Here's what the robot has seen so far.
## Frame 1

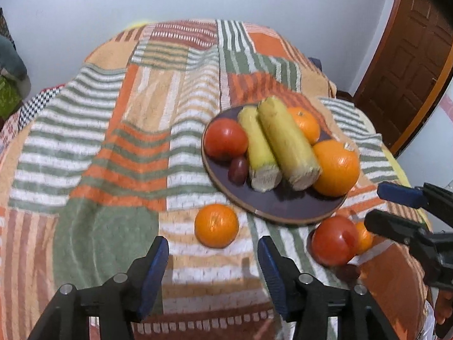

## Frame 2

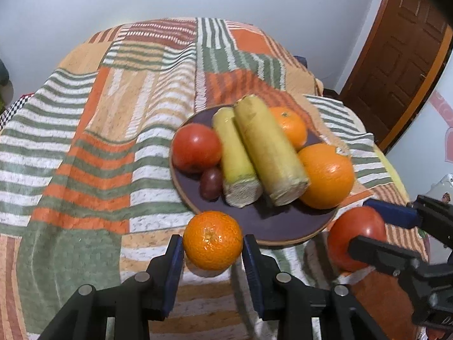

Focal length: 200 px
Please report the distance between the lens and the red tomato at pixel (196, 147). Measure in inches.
6.2 inches.

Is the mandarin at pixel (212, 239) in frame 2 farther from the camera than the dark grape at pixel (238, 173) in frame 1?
No.

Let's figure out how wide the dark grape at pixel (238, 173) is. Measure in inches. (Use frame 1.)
0.8 inches.

